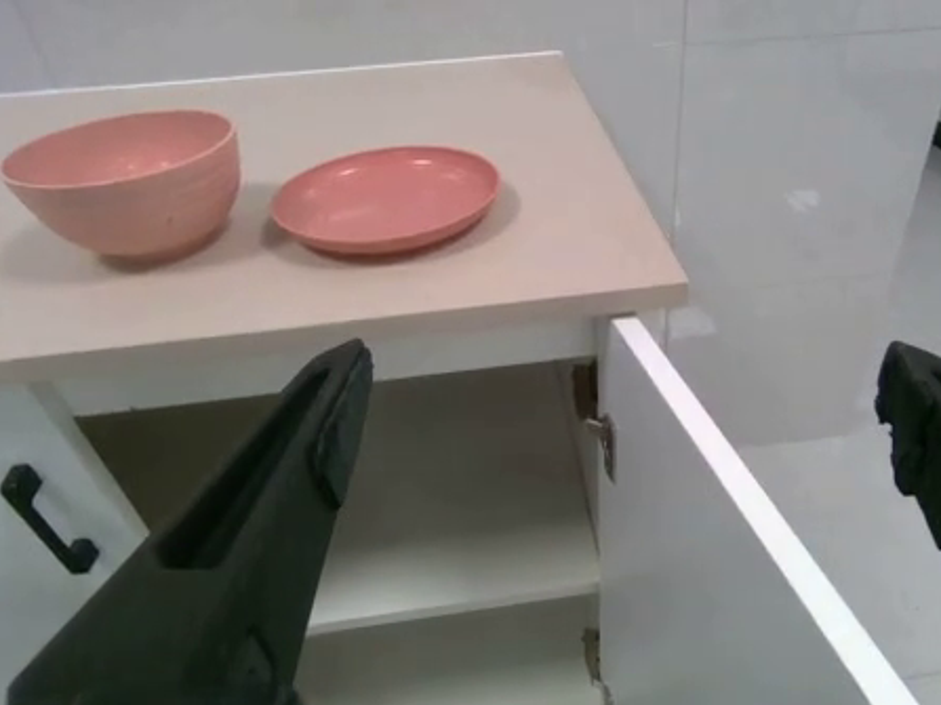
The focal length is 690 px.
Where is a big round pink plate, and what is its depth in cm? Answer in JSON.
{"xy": [386, 200], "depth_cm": 54.8}
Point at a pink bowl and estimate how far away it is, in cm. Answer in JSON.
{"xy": [144, 186], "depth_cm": 43.1}
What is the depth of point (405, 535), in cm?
73.3
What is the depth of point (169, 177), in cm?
43.8
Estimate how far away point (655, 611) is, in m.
0.505
